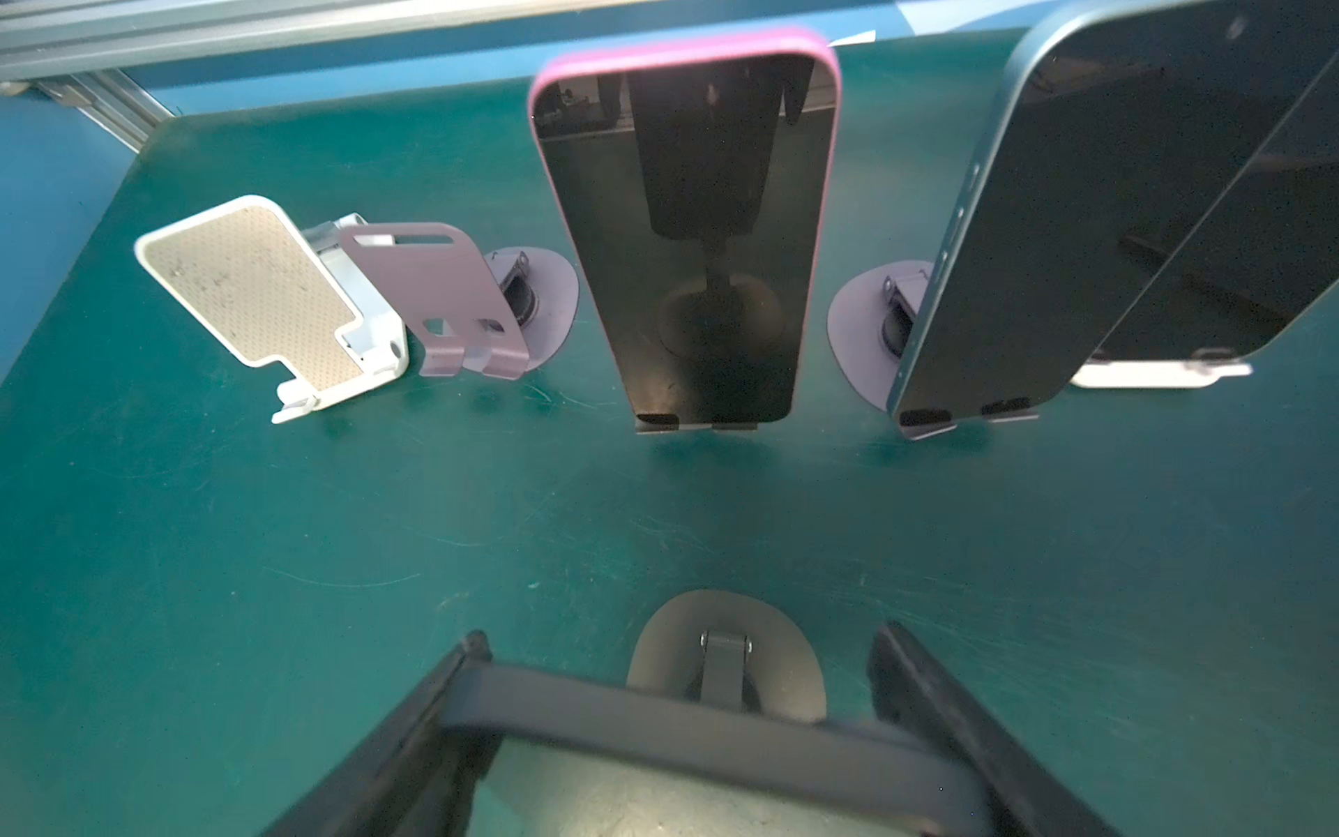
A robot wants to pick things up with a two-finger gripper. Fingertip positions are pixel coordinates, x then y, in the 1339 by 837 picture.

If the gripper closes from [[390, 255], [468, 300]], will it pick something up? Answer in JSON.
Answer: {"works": false, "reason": "slips"}

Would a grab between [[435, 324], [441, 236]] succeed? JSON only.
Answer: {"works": true}

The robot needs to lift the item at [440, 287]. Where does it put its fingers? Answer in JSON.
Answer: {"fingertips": [[362, 292], [513, 277]]}

